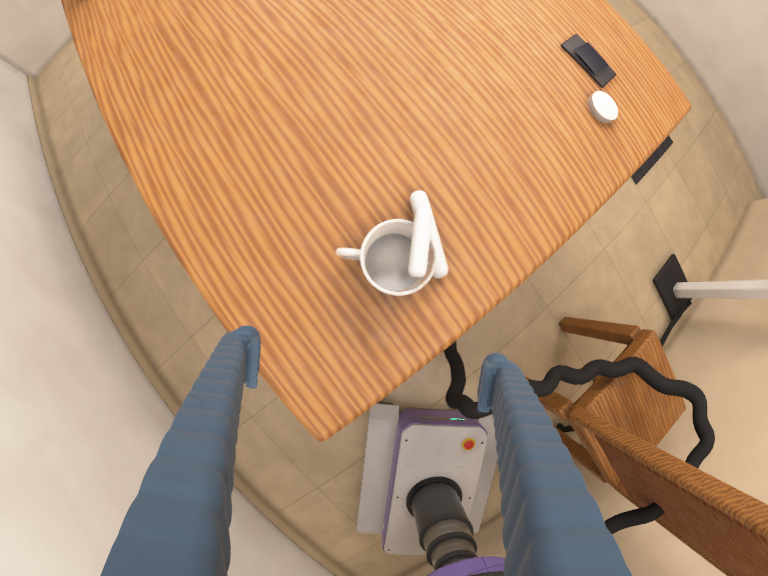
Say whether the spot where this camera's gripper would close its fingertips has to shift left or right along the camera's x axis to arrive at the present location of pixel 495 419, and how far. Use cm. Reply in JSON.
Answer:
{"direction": "right", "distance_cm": 8.4}

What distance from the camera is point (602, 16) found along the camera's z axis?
1.861ft

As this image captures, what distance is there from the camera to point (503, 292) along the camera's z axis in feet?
1.789

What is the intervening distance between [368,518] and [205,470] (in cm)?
135.4

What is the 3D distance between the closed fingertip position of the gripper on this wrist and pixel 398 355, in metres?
0.246

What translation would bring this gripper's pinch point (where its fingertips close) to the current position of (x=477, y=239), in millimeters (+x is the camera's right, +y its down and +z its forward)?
(162, -147, 249)

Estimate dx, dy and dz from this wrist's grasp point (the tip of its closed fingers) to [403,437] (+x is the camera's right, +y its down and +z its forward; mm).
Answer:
(74, 406, 747)

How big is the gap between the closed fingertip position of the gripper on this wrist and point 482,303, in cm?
30.3

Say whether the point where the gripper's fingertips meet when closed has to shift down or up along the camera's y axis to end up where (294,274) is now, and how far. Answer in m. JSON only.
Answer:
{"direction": "up", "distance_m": 0.090}

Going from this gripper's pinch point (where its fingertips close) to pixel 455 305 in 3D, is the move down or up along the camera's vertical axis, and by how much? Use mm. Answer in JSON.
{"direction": "up", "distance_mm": 41}

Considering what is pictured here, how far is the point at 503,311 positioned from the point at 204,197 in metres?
1.120

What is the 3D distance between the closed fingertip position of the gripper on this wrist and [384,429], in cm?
95.1

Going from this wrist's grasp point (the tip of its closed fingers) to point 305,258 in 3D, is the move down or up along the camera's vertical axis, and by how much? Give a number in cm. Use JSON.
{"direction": "up", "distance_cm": 11.5}

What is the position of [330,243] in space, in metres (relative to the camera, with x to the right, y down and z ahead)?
(-0.083, -0.069, 0.533)

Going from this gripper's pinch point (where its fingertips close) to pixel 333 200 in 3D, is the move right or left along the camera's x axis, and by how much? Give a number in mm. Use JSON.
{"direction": "left", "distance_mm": 68}

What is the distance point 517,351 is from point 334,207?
1.052 m

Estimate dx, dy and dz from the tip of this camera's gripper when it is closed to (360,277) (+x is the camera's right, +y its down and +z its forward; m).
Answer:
(-0.024, -0.085, 0.239)

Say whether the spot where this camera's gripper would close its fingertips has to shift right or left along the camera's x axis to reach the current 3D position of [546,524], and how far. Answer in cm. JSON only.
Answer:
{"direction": "right", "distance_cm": 5.3}

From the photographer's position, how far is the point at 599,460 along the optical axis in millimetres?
789

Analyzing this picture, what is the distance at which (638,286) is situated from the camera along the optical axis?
4.388 ft
